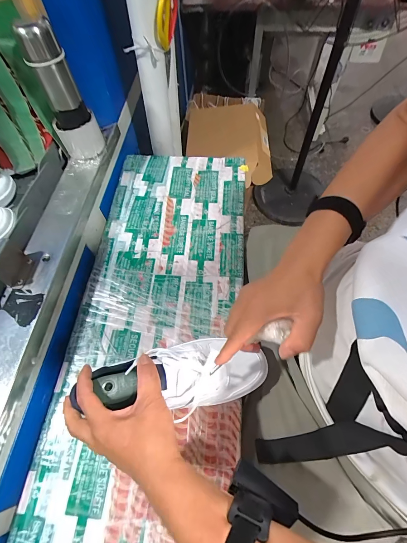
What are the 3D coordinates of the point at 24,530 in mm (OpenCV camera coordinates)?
(-249, 360, 377)

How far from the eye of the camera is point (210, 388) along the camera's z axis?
394 millimetres

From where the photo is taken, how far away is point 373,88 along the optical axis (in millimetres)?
1658

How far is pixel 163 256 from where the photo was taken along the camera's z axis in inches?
22.77

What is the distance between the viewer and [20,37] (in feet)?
1.446

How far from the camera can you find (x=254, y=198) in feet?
4.953

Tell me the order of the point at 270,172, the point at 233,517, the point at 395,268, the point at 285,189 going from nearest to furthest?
1. the point at 233,517
2. the point at 395,268
3. the point at 270,172
4. the point at 285,189

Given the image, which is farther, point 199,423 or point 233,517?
point 199,423

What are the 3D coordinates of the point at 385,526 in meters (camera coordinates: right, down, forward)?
(0.226, 0.316, 0.336)

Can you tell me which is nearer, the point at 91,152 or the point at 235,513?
the point at 235,513

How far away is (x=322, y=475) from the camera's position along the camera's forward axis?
367 mm

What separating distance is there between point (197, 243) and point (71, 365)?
33.7 cm

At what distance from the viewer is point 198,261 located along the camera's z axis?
1.875 feet

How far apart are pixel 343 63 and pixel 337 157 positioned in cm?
48.5

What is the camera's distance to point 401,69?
1.648 meters

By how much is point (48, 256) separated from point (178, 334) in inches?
11.01

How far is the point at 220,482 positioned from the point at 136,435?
0.199 meters

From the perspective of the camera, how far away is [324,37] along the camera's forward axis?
154.6 centimetres

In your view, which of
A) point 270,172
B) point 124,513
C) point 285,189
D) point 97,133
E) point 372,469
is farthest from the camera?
point 285,189

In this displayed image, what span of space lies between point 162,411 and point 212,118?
1.040 m

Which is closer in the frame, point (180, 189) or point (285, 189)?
point (180, 189)

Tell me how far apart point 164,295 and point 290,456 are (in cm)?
33.2

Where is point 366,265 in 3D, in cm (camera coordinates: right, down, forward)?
(17.8, -0.6, 29.6)
